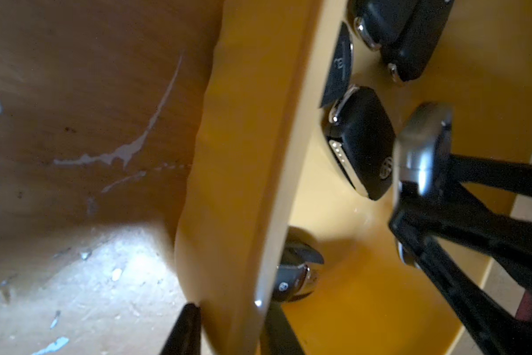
(1) The black car key at (407, 55), relative to the gripper: left side or right side?
1. right
2. left
Solution: 1
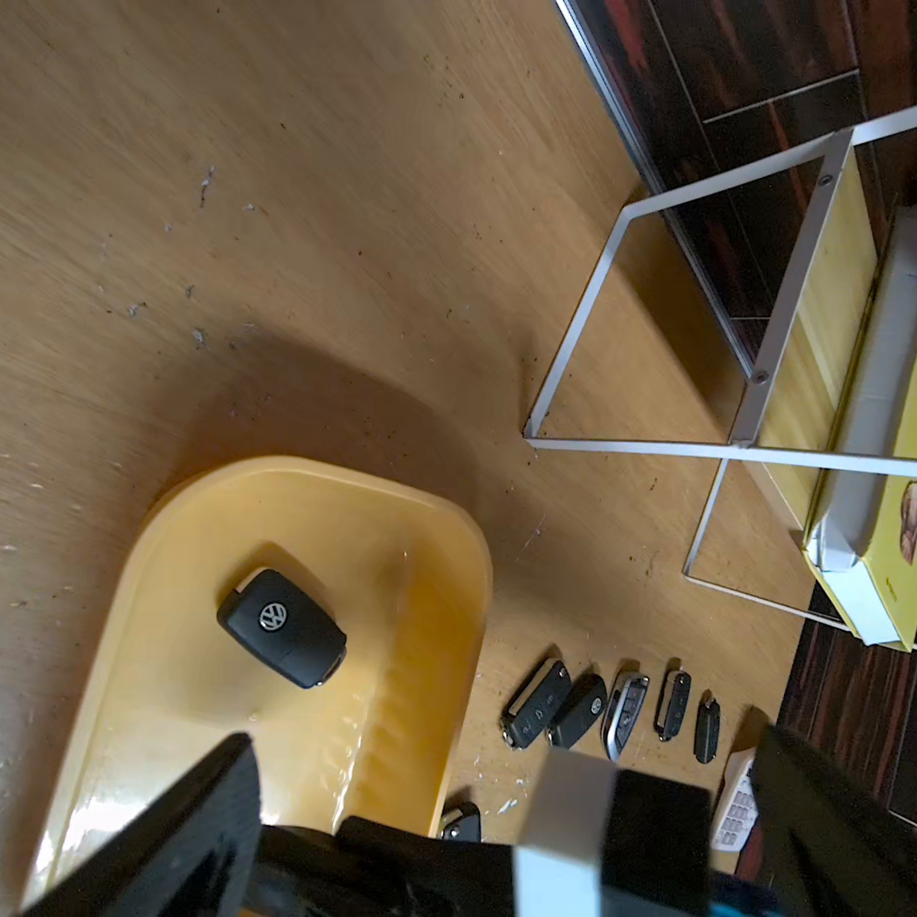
(2) The small black key at (280, 625), relative to the gripper: left side or right side?
1. right
2. left
Solution: 2
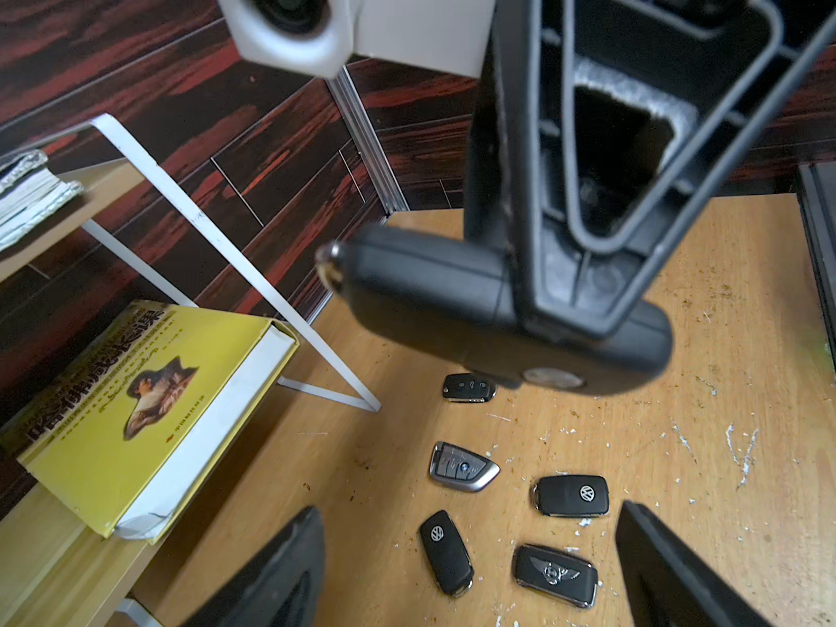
(3) The black car key at (440, 535), relative to the gripper: left side or right side?
1. left
2. right
Solution: 1
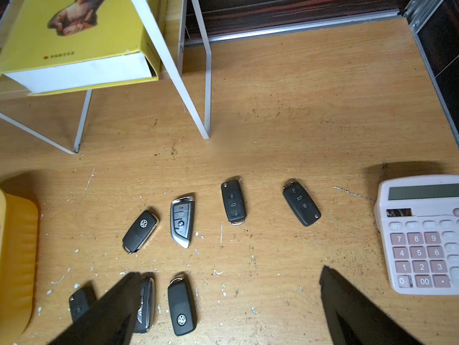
(4) The key at (304, 207), relative to the gripper: left side or right side?
1. right
2. left
Solution: 1
